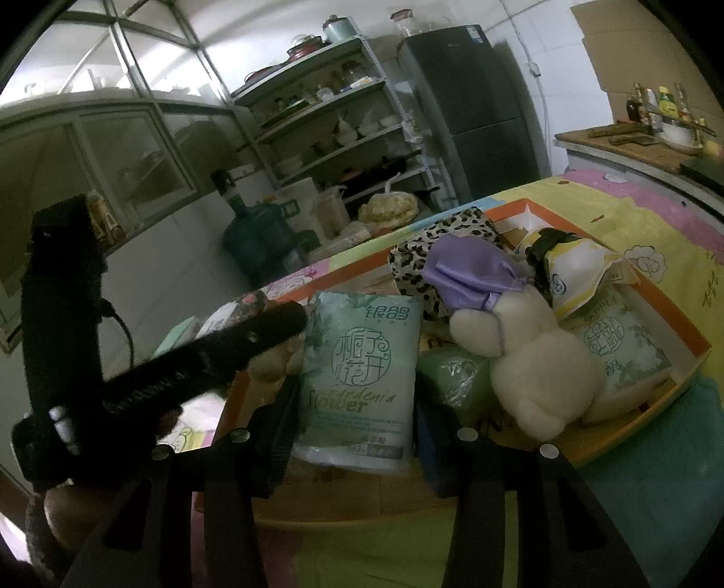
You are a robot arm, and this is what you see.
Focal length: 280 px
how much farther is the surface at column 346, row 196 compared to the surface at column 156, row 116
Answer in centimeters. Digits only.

98.9

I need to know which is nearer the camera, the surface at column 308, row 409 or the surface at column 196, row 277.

surface at column 308, row 409

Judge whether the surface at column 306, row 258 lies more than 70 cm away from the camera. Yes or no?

Yes.

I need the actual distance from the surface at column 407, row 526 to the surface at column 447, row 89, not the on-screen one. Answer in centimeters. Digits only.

189.3

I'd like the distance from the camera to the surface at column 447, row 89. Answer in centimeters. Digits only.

122.8

